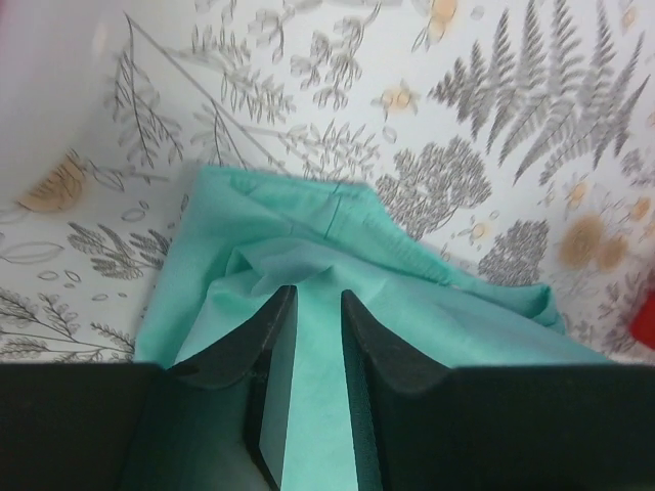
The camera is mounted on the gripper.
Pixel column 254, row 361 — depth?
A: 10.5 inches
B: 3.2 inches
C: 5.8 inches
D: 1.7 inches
B: 3.2 inches
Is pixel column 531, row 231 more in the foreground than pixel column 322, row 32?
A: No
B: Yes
A: No
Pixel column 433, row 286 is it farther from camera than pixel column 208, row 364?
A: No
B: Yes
B: Yes
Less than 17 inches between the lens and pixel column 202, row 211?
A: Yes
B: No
A: Yes
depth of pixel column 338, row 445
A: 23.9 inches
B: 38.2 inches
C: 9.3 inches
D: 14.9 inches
C: 9.3 inches
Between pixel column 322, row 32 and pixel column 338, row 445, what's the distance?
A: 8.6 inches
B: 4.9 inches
A: 8.6 inches
